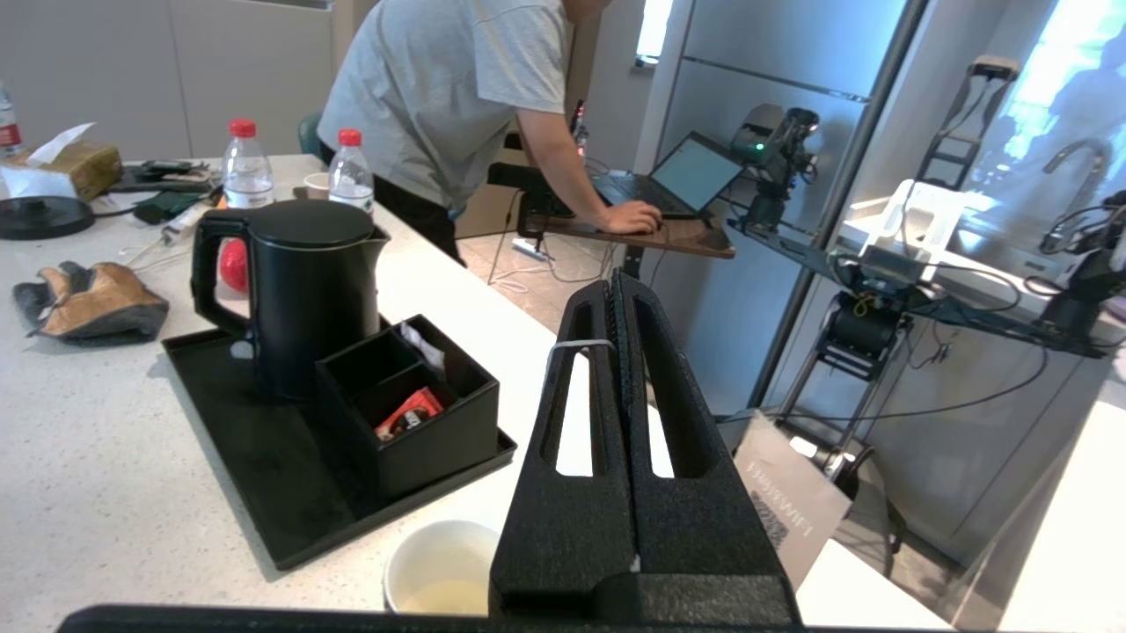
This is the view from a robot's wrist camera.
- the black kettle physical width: 19.1 cm
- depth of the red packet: 55.0 cm
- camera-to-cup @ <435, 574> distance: 39.3 cm
